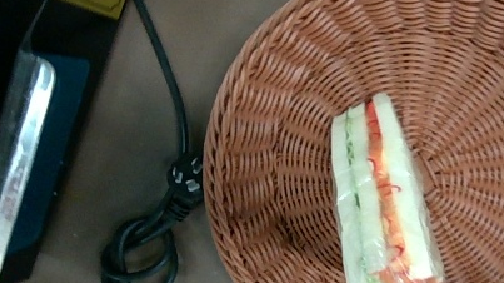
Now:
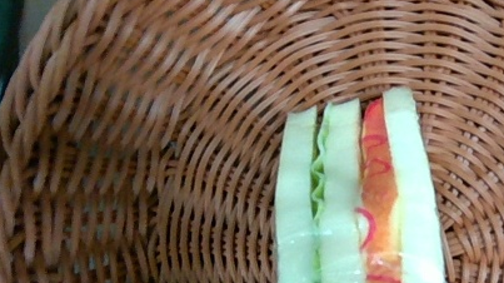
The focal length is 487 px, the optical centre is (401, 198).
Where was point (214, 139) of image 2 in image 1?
[298, 137]
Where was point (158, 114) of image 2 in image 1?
[268, 130]
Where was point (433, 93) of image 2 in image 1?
[407, 88]
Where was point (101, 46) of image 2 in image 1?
[242, 105]
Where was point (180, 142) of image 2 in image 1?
[281, 142]
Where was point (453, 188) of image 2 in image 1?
[427, 136]
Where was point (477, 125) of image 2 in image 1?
[433, 101]
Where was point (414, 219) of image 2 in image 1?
[404, 156]
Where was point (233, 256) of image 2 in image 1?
[321, 196]
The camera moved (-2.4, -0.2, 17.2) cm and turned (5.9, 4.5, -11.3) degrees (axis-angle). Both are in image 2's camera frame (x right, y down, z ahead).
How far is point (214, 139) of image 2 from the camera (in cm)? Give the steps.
Same point in image 1: (298, 137)
Lens distortion: small
Without the rotation = (298, 137) rotated by (-5.9, -4.5, 11.3) degrees = (268, 164)
Shift in x = 268 - 214 = 54 px
Pixels from centre = 268 - 401 = -133 px
Depth = (focal length * move right - pixels from centre * move ahead) / shift = (487 * (-2.4) - (-133) * 17.2) / 54 = (-1168.8 - (-2287.6)) / 54 = 1118.8 / 54 = 20.7 cm
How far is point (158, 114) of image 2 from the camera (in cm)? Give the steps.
Same point in image 1: (268, 130)
Lens distortion: small
Without the rotation = (268, 130) rotated by (-5.9, -4.5, 11.3) degrees = (239, 151)
Shift in x = 239 - 158 = 81 px
Pixels from centre = 239 - 401 = -162 px
Depth = (focal length * move right - pixels from centre * move ahead) / shift = (487 * (-2.4) - (-162) * 17.2) / 81 = (-1168.8 - (-2786.4)) / 81 = 1617.6 / 81 = 20.0 cm
